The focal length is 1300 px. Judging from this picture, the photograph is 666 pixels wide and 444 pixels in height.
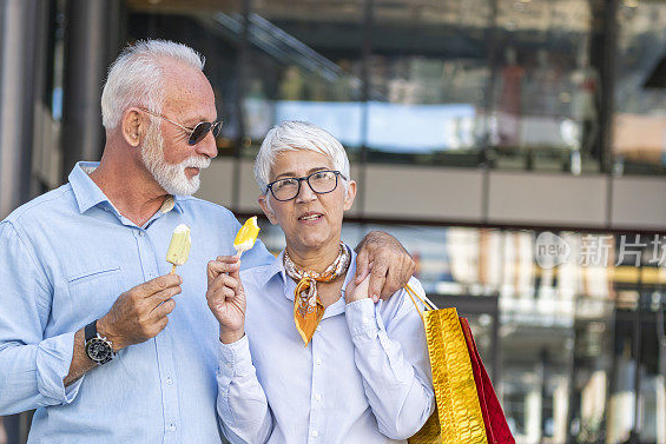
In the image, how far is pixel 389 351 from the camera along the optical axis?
8.85 ft

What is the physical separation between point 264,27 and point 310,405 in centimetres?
1546

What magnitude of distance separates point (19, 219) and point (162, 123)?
0.37 m

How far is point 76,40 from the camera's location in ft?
52.6

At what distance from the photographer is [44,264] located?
275cm

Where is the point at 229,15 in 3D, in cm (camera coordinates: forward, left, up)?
(1792, 143, 284)

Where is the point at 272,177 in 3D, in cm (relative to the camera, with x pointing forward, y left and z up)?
(281, 13, 10)

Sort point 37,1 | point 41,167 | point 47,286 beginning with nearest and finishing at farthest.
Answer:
1. point 47,286
2. point 37,1
3. point 41,167

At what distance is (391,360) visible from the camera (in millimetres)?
2689

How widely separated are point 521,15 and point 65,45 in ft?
20.6

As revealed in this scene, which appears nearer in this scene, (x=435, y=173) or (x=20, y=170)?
(x=20, y=170)

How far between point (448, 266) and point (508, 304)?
3.18 feet

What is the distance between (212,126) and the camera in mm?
2873

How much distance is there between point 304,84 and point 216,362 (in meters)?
15.0

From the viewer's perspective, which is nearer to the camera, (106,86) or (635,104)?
(106,86)

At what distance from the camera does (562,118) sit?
59.3 ft

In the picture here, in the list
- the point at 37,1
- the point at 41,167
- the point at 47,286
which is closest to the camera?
the point at 47,286

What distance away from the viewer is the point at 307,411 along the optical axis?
9.07ft

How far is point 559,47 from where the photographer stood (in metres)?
18.2

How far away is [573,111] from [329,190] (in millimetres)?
15775

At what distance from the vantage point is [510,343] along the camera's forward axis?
57.2ft

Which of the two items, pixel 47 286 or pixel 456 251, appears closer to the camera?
pixel 47 286

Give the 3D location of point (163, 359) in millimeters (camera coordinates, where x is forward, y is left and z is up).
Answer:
(2750, 361, -293)
